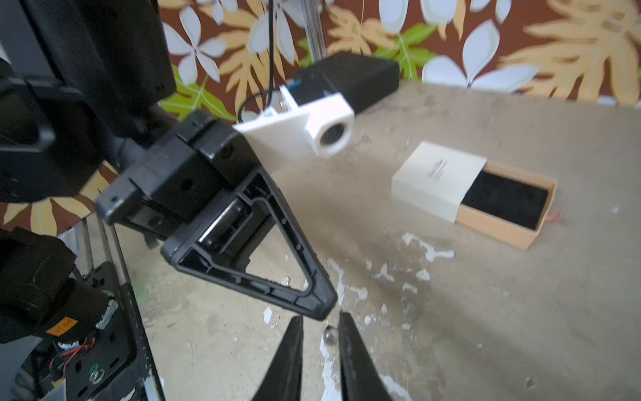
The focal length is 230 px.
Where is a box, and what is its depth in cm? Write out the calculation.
Pixel: (486, 195)
Endpoints: (459, 223), (484, 157)
Span in the image = √((484 - 459)² + (223 - 157)²) = 71 px
Physical span ≈ 9.4 cm
Depth = focal length · physical span / span in the image = 230 · 9.4 / 71 = 30.5 cm
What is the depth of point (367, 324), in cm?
24.3
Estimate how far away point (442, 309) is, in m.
0.24
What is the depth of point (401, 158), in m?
0.40
